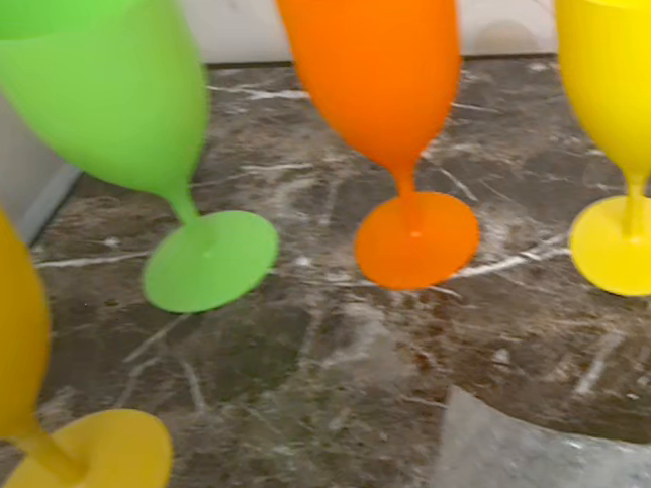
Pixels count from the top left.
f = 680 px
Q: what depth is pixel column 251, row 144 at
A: That's 52.3 centimeters.
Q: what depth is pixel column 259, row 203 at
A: That's 47.7 centimeters.
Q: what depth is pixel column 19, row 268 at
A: That's 28.8 centimeters.
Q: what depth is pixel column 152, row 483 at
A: That's 36.1 centimeters.
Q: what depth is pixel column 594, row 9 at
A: That's 24.2 centimeters.
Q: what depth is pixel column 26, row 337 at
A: That's 29.6 centimeters.
